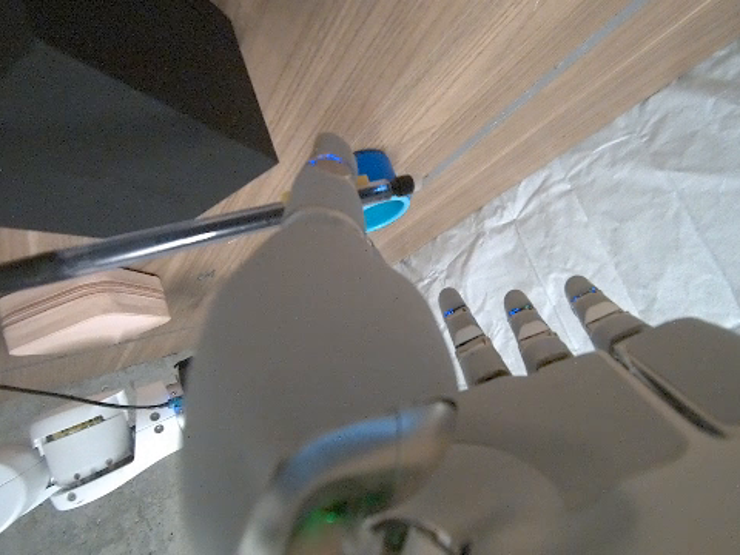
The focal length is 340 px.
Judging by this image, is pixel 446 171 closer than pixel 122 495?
Yes

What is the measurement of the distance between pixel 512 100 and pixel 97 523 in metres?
0.974

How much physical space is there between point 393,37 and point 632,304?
517 millimetres

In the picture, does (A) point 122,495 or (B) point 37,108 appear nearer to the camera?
(B) point 37,108

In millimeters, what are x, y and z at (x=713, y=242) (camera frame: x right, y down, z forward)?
(476, -45, 413)

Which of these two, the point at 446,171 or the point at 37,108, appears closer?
the point at 37,108

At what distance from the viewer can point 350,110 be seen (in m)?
0.281

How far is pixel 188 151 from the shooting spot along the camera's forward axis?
148 millimetres

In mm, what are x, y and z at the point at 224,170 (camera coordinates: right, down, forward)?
(-63, -44, 166)

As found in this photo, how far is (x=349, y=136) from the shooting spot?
31.0 cm

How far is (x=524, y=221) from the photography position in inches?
24.08

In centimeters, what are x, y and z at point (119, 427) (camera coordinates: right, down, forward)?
(-28.4, 16.1, 43.3)

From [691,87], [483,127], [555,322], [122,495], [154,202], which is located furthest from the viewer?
[122,495]

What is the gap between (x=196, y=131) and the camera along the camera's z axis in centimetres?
13.9

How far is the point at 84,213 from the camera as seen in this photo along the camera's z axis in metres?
0.161

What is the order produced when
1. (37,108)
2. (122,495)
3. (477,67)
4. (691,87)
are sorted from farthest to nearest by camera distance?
(122,495) → (691,87) → (477,67) → (37,108)

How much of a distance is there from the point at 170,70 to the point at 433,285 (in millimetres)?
686

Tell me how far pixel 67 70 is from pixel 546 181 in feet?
2.048

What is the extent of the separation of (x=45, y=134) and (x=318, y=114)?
0.180 meters

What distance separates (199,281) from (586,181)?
0.606 metres

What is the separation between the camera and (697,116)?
1.375ft

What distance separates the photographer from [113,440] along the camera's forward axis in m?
0.428

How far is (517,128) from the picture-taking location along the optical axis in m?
0.408
